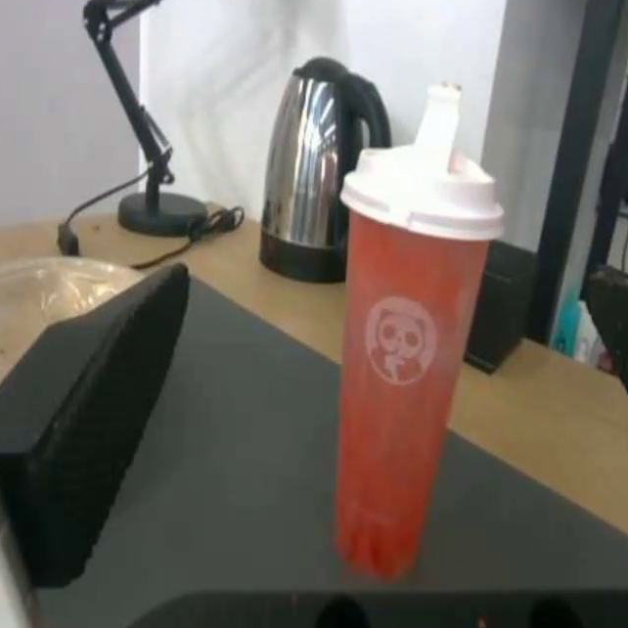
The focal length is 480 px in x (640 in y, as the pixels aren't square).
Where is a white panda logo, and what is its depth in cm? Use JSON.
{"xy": [399, 329], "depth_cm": 24.6}
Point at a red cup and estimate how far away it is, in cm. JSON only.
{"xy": [412, 285], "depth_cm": 23.8}
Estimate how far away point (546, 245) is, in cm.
75.5
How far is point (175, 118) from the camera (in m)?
1.094
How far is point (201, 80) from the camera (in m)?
1.024
